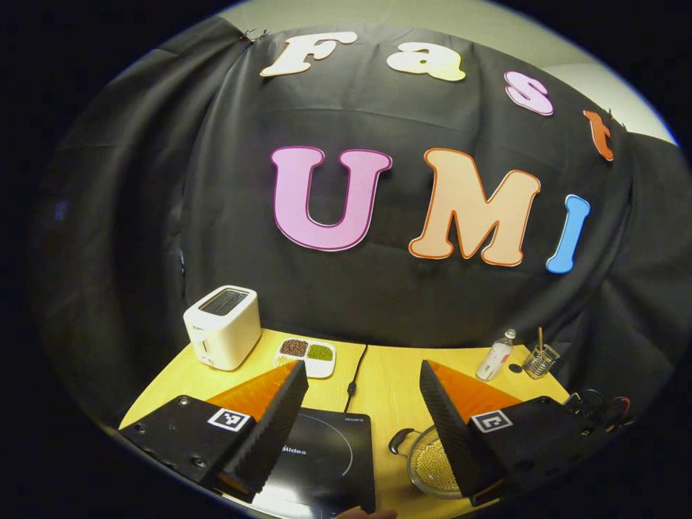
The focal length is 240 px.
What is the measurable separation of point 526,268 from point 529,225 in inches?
5.77

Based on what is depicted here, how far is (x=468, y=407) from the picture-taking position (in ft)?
0.237

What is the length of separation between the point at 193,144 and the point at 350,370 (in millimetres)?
868

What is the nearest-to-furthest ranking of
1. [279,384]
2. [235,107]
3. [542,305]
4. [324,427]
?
[279,384] → [324,427] → [235,107] → [542,305]

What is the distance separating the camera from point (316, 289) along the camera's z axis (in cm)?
63.5

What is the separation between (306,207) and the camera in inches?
21.34

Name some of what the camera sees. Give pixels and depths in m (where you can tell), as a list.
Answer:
- small bottle [496, 357]: 0.452 m
- cooktop [329, 454]
- glass holder [540, 359]
- white toaster [222, 335]: 0.419 m
- pot [429, 461]

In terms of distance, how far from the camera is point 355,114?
0.453 meters

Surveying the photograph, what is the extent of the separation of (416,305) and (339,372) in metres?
0.293

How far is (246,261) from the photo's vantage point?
62.8 cm

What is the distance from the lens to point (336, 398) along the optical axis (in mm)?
426

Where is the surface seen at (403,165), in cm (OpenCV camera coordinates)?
(12.6, -24.4, 47.2)

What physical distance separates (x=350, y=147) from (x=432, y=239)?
1.032ft

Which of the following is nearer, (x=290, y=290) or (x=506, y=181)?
(x=506, y=181)

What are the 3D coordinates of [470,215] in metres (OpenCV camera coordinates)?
(0.292, -0.119, 0.479)

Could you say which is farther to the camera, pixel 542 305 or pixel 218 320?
pixel 542 305

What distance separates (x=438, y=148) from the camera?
0.441 meters

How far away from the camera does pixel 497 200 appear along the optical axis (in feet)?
1.486
